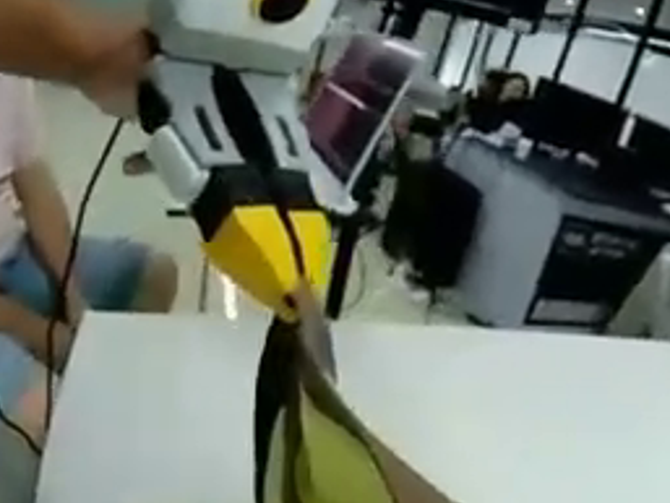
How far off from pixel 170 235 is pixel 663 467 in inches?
101.55

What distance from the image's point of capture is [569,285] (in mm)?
2304

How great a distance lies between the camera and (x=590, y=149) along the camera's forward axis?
279.3 centimetres

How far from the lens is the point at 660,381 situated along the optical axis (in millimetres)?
749

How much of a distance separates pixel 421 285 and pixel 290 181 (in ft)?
8.649

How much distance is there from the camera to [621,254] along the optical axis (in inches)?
88.62

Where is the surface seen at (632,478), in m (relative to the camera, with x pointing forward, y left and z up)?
(0.519, -0.331, -0.253)

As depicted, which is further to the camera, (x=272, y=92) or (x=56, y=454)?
(x=56, y=454)

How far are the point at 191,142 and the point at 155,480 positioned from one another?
333mm

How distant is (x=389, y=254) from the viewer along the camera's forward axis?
3.122 meters

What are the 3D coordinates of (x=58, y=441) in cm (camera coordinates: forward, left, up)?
(44.6, 26.5, -15.7)

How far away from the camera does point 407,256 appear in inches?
118.31

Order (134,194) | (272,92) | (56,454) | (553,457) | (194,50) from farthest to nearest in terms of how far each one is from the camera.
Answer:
(134,194)
(553,457)
(56,454)
(272,92)
(194,50)

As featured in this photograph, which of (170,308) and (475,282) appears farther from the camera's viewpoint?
(475,282)

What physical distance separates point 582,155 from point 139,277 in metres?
2.492

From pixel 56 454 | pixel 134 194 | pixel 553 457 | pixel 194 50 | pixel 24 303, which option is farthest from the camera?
pixel 134 194

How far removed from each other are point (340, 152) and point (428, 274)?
2.113 metres

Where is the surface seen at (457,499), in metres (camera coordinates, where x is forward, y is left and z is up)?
(0.466, -0.109, -0.229)

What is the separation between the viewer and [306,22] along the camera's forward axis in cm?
23.6

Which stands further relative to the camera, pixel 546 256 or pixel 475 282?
pixel 475 282

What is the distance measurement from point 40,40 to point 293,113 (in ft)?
0.528

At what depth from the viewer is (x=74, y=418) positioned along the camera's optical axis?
47.8 cm

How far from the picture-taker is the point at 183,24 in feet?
0.701
